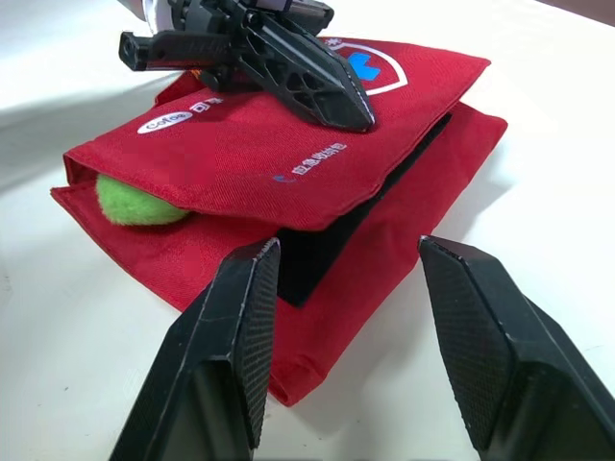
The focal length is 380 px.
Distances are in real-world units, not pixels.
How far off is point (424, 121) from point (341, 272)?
81mm

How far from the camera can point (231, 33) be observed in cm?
17.2

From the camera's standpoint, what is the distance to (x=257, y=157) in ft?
0.516

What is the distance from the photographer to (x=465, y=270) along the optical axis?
7.4 centimetres

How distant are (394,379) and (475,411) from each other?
0.088m

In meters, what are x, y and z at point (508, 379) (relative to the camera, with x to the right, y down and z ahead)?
(0.033, 0.025, 0.060)

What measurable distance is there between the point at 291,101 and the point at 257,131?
0.069 ft

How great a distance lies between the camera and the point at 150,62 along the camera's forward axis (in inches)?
6.15

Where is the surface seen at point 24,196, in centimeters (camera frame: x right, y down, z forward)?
(-17.5, -2.0, 22.6)

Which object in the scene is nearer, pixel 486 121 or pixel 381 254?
pixel 381 254

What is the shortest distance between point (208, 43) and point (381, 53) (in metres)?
0.097

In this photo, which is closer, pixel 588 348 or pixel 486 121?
pixel 588 348

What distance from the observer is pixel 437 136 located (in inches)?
7.67

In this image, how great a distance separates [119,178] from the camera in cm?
15.6

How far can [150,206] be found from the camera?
0.159 metres

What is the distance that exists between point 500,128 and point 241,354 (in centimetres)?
21.4

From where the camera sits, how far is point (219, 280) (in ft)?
0.237

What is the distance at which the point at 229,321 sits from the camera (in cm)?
6.4

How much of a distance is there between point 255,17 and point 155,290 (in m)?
0.129

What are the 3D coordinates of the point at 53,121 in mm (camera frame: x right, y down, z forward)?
(-191, -80, 274)
